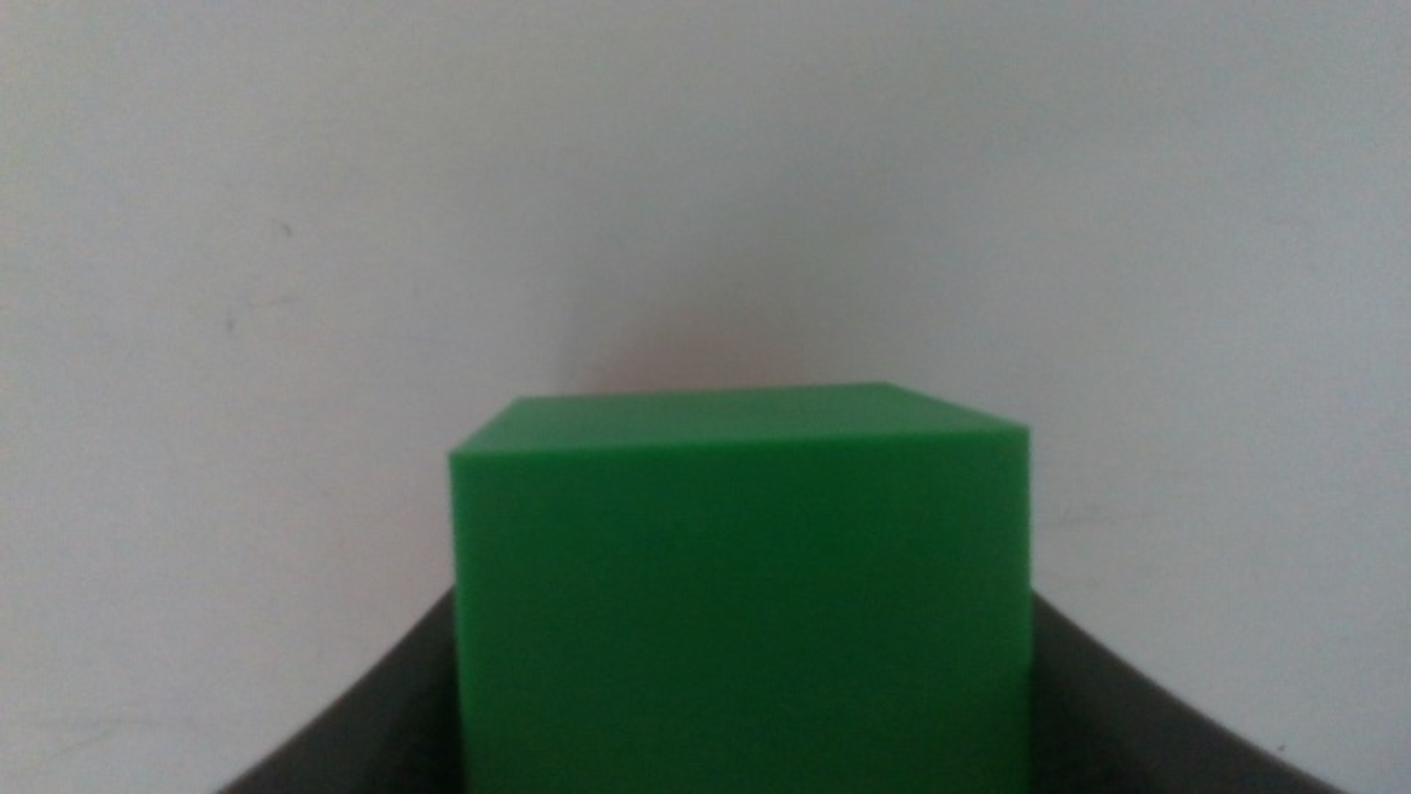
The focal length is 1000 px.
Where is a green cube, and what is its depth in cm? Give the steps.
Location: (741, 578)
Edges: (455, 588), (1028, 588)
Size in pixels = 1028 − 455 = 573 px
Physical size ≈ 6.0 cm
Distance from the camera = focal length × physical size ÷ size in pixels = 1000 × 6.0 ÷ 573 = 10.5 cm
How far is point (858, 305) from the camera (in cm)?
19.1
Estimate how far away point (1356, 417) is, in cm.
19.7
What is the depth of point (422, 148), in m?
0.185
